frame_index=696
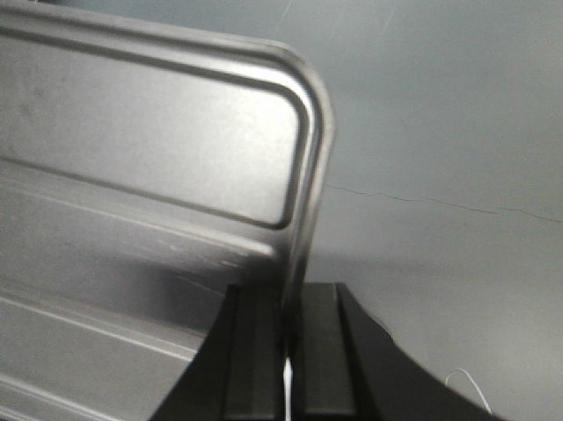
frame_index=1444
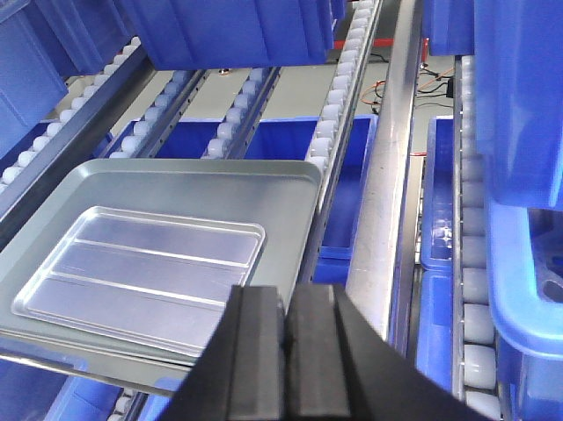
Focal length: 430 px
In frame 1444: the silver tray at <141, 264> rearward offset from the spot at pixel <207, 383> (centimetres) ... 37
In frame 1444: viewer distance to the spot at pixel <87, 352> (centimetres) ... 39
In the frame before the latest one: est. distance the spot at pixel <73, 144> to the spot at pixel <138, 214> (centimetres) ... 3
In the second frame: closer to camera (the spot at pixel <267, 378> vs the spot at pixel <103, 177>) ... spot at pixel <267, 378>
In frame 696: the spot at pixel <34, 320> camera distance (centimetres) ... 16
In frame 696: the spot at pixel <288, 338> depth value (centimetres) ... 11
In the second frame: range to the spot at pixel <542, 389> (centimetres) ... 25
